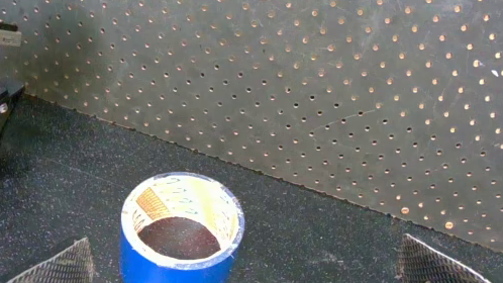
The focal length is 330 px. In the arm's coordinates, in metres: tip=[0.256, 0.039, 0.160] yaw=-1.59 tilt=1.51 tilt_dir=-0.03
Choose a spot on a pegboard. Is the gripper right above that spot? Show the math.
Pegboard: at (328, 106)
Going straight down, the gripper lands: below the picture
Offset right in the picture: about 0.095 m
Offset up in the picture: about 0.236 m
Picture right, in the arm's axes = (cos(yaw), sin(yaw)) = (cos(-1.59), sin(-1.59)) = (-0.019, -1.000)
Picture up, in the arm's axes = (-sin(yaw), cos(yaw)) = (1.000, -0.019)
Move = offset right * picture right + offset up * picture up = 0.095 * (-0.019, -1.000) + 0.236 * (1.000, -0.019) = (0.234, -0.099) m
Target = tip + move = (0.256, 0.039) + (0.234, -0.099) = (0.490, -0.060) m
Distance to move = sqrt(0.234^2 + (-0.099)^2) = 0.254 m
Lined up (within 0.02 m)? 0.254 >= 0.02, so no
